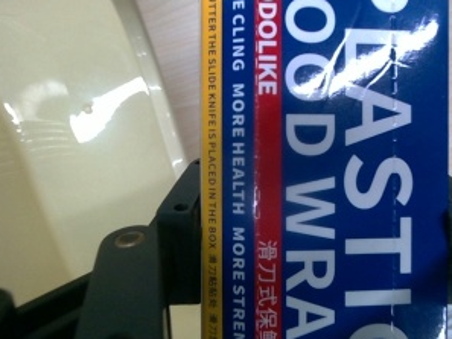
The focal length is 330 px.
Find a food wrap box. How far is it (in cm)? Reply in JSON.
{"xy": [326, 44], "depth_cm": 7.2}
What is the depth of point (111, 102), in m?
0.317
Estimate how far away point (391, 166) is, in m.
0.074
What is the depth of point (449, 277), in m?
0.076
